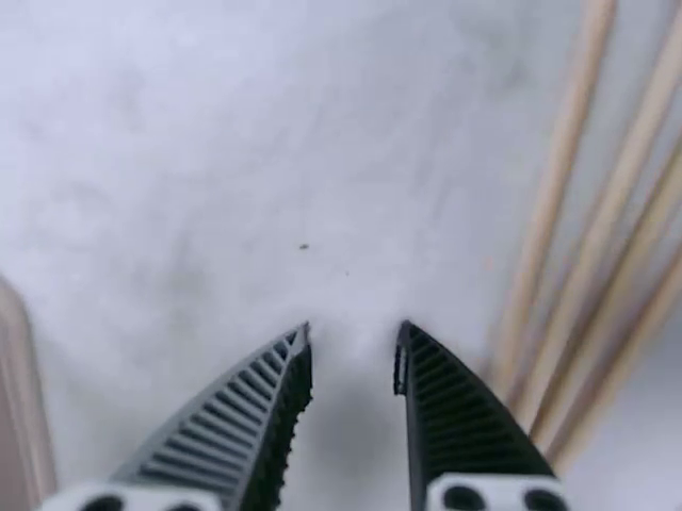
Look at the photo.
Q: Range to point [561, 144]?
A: 10.7 cm
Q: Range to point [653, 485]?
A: 14.2 cm
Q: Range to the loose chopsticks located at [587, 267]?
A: 11.7 cm
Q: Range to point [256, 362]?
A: 11.0 cm
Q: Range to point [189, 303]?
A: 12.9 cm
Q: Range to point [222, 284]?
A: 12.6 cm
